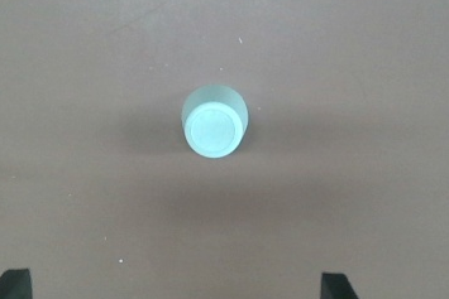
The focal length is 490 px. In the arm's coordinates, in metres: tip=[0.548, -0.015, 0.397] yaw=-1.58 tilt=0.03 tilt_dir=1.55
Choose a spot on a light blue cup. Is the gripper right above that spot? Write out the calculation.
Light blue cup: at (214, 111)
Spot straight below the gripper: (207, 130)
Gap right in the image ≈ 0.007 m
Gap up in the image ≈ 0.019 m
Image right, in the arm's axes = (cos(yaw), sin(yaw)) = (cos(-1.58), sin(-1.58)) = (-0.009, -1.000)
Image up, in the arm's axes = (-sin(yaw), cos(yaw)) = (1.000, -0.009)
Move = gap right × image right + gap up × image up = 0.007 × (-0.009, -1.000) + 0.019 × (1.000, -0.009) = (0.019, -0.007) m
New position = tip + move = (0.548, -0.015) + (0.019, -0.007) = (0.567, -0.022) m
Length of the move = √(0.019² + (-0.007)²) = 0.02025 m
Lined up (within 0.02 m)? 0.02025 ≥ 0.02, so no
